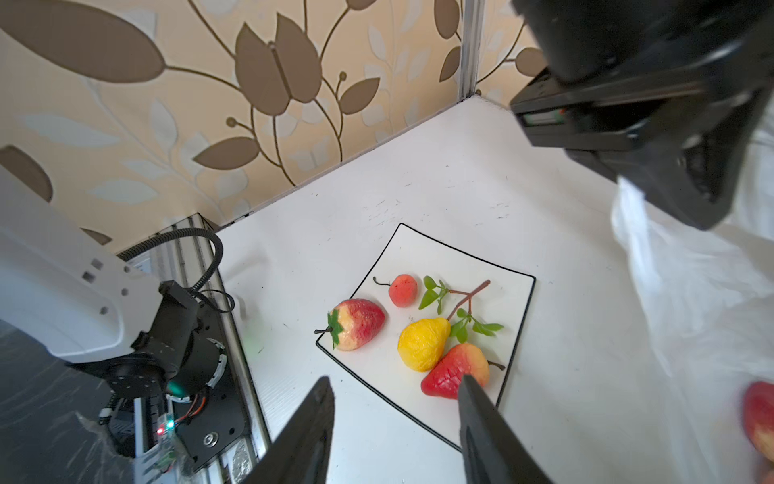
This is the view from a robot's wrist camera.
[request] check: width of the yellow pear < 3 centimeters?
[reply] no
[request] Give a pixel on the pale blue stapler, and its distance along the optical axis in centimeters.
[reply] pale blue stapler not visible
[request] Find a red fruit and give the pixel.
[reply] (450, 371)
[request] Where in the image do you see a square plate, and how far from the camera (in centimeters)?
[reply] (418, 251), 42.4 centimeters
[request] Point to the strawberry, then give the depth in centimeters.
[reply] (358, 323), 31.6 centimeters
